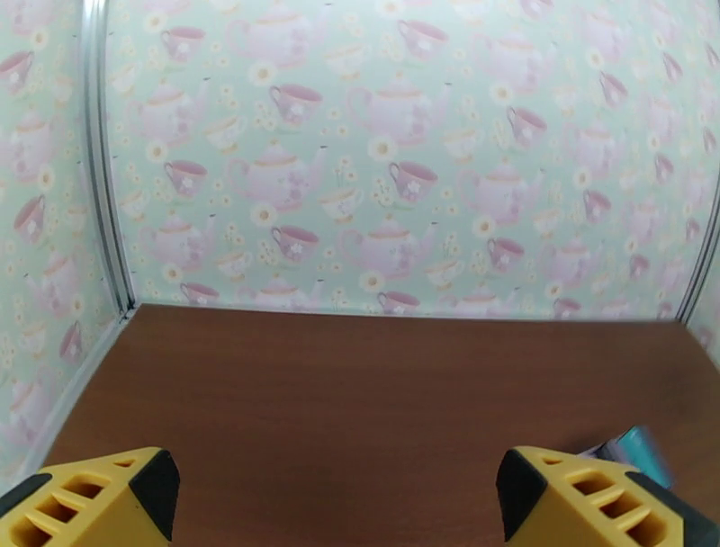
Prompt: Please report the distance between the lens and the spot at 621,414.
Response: 37 centimeters

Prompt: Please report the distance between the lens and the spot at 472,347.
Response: 49 centimeters

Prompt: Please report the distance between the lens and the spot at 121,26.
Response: 35 centimeters

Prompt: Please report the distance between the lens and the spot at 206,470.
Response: 31 centimeters

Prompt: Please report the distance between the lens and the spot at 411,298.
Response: 57 centimeters

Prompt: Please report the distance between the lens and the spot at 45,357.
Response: 35 centimeters

